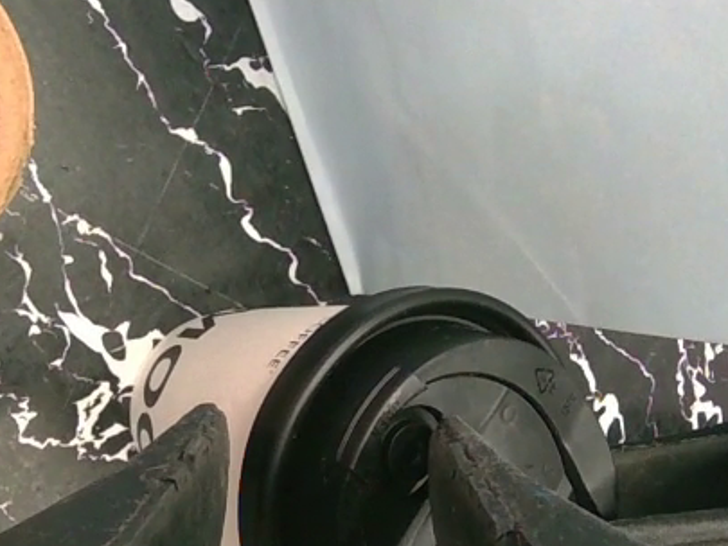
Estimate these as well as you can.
Compare the depth of point x=635, y=505 and point x=455, y=340. Which is farther?
A) point x=455, y=340
B) point x=635, y=505
Answer: B
Ranking point x=90, y=6 and point x=346, y=518 by distance from the camera, which comes out farther?
A) point x=346, y=518
B) point x=90, y=6
Answer: B
nearer the camera? point x=592, y=543 or point x=430, y=237
A) point x=430, y=237
B) point x=592, y=543
Answer: B
How far from the camera would you say point x=718, y=61 is?
A) 0.249 m
B) 0.088 m
C) 0.053 m
D) 0.148 m
Answer: D
